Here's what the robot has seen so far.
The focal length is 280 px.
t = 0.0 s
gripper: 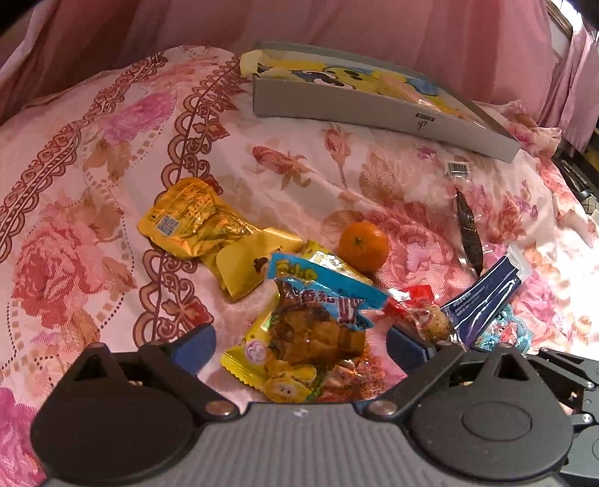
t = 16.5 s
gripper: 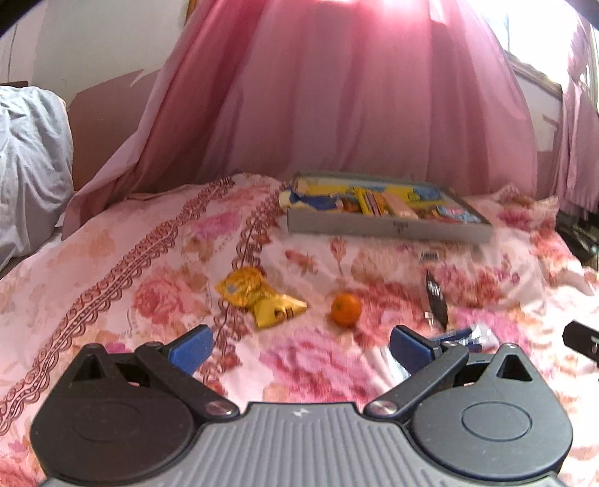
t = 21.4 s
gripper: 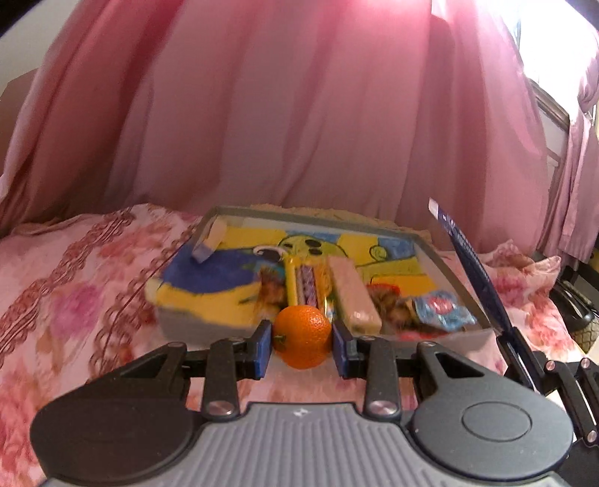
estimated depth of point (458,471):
3.5 cm
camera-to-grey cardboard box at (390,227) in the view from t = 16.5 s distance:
39.3 cm
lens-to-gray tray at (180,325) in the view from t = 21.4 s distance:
21.4 cm
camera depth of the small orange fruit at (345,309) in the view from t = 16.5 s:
31.2 cm
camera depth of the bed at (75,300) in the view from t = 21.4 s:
22.0 cm
